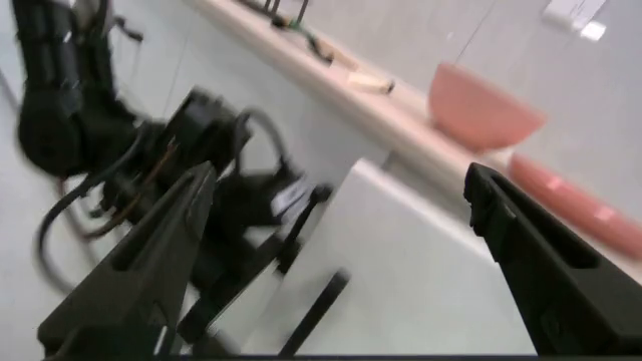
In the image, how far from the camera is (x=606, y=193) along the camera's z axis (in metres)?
0.655

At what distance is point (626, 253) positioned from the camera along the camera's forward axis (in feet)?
0.910

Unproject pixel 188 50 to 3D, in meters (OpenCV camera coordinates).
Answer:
(-0.218, -0.218, 0.542)

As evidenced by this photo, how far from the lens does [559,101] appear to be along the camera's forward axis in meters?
0.694

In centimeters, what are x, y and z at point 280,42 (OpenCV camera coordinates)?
(-4.7, -17.0, 40.0)

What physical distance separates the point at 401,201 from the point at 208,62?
1.234 ft

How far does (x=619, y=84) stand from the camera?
2.075 ft

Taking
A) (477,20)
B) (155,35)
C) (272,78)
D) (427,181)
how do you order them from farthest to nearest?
1. (477,20)
2. (155,35)
3. (272,78)
4. (427,181)

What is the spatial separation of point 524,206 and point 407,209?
0.210 meters

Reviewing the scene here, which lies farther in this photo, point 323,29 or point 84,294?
point 323,29

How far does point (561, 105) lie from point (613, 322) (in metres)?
0.805

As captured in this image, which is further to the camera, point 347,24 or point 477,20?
point 347,24

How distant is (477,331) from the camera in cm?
27.3

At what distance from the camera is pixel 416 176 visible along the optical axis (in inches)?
11.77

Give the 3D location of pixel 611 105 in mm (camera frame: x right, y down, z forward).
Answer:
(582, -151, 642)

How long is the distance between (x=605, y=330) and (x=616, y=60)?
0.821 meters

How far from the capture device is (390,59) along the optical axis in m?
0.932

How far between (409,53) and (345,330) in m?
0.778

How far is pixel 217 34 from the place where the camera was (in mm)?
482

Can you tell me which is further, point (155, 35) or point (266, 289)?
point (155, 35)

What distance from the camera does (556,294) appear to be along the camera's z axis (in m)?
0.076

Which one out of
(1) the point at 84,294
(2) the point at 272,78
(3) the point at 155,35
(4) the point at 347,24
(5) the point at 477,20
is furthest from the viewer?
(4) the point at 347,24

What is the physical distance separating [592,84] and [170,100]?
32.78 inches
